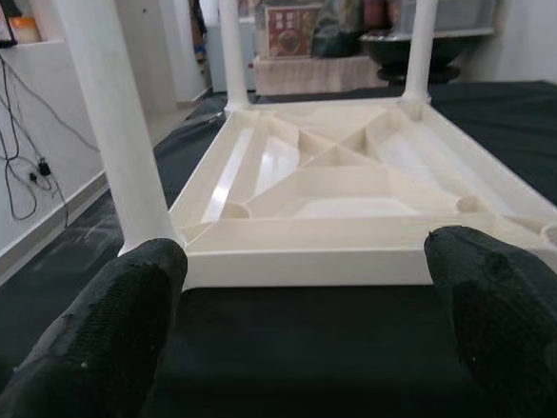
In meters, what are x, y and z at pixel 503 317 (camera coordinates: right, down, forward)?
(0.039, 0.019, 0.068)

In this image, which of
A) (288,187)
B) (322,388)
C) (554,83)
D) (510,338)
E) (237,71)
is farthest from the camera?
(554,83)

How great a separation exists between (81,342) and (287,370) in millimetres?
178

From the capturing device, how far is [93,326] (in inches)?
2.53

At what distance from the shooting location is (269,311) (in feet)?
0.863

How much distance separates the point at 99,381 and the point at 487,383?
0.066 m

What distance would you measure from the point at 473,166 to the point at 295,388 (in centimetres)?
34.2

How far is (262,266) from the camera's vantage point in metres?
0.276

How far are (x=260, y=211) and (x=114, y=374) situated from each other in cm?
31.1

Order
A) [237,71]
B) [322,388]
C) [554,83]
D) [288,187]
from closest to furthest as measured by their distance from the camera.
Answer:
1. [322,388]
2. [288,187]
3. [237,71]
4. [554,83]

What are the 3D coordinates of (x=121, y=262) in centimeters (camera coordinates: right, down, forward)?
(-3.2, 1.1, 8.1)

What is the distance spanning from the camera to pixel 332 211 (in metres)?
0.392

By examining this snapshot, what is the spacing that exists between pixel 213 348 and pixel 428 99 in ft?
2.030

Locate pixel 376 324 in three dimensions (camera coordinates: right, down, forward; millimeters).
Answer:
(62, 73, 247)

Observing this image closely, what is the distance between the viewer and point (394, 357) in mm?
224

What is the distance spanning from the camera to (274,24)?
1.587 metres

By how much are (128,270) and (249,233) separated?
237 mm

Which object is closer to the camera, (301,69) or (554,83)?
(554,83)

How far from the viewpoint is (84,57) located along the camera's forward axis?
0.215 meters

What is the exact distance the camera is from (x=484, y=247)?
0.266 feet

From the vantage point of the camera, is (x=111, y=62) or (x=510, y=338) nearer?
(x=510, y=338)

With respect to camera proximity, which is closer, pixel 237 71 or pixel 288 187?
pixel 288 187

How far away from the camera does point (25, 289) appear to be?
0.316 meters
